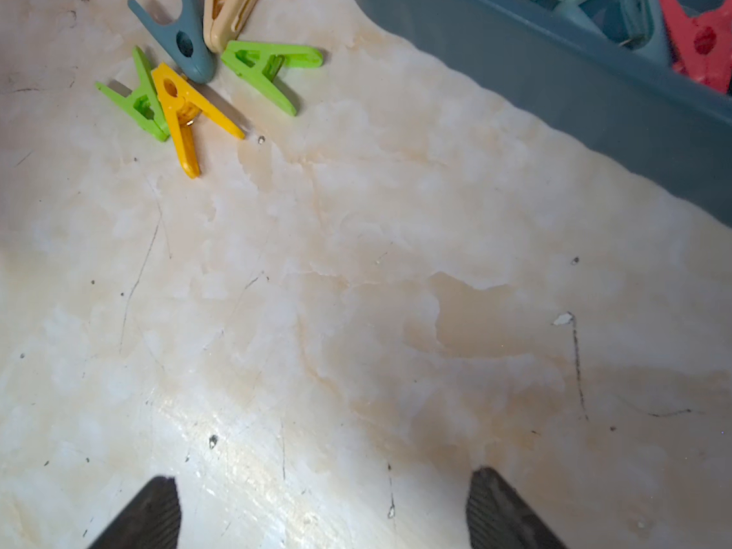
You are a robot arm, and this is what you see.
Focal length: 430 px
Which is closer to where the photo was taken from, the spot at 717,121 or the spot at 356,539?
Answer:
spot at 717,121
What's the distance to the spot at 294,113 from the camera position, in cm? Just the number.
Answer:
19.3
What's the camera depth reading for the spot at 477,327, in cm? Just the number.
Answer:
17.5
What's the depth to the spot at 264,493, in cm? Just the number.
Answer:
17.4
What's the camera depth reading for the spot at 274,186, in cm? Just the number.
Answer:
19.5
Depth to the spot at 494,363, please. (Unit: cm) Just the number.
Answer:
17.2
